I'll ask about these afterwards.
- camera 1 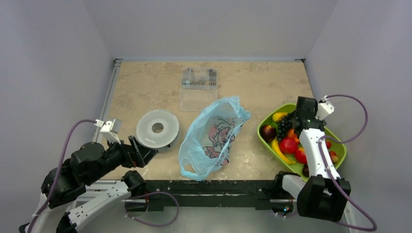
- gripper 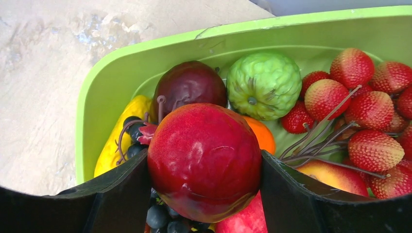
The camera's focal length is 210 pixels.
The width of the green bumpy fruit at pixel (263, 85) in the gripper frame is 70 mm.
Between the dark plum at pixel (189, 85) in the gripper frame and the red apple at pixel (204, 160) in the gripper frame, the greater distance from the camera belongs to the dark plum.
